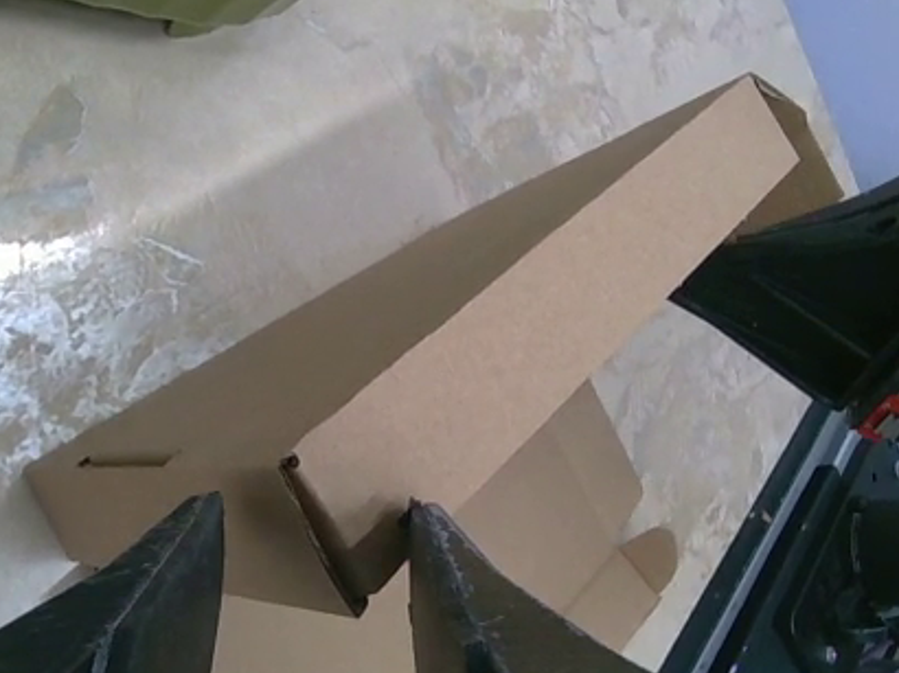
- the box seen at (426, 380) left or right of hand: Right
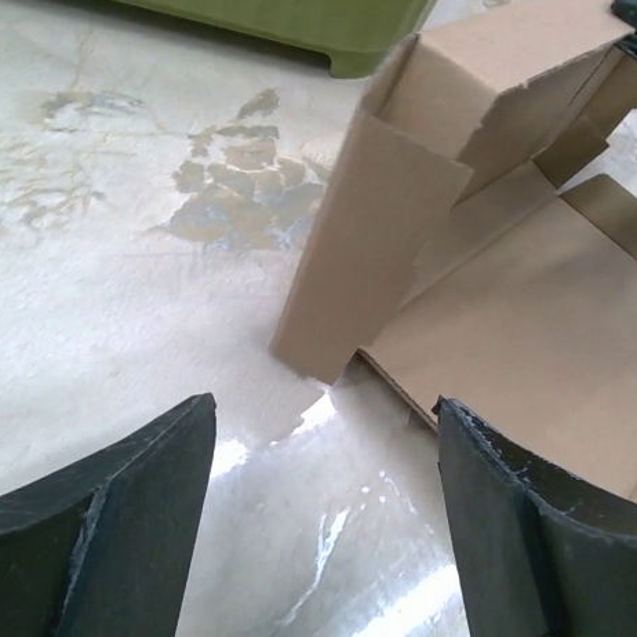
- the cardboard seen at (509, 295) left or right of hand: Right
